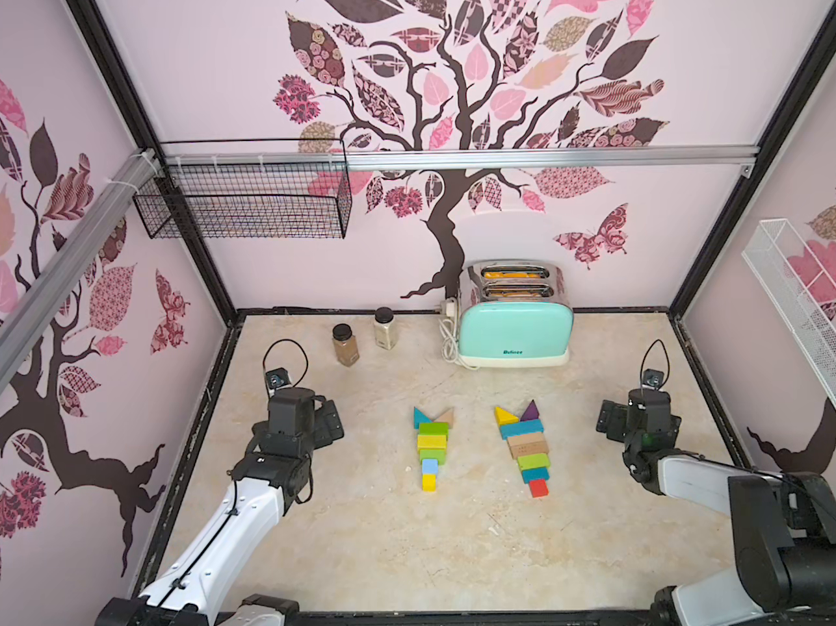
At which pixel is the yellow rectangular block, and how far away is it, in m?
(424, 443), 0.968 m
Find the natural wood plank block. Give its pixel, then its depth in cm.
(519, 447), 97.4 cm
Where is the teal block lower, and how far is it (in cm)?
(530, 475), 94.3 cm
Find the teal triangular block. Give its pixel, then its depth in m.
(419, 418), 1.020 m
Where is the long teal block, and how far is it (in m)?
(534, 426), 1.019 m
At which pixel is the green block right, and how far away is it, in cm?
(524, 461), 96.0 cm
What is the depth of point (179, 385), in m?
1.01
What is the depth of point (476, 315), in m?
1.01
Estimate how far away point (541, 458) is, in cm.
96.3
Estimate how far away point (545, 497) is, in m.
0.92
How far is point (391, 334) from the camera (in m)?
1.11
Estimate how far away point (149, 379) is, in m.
0.79
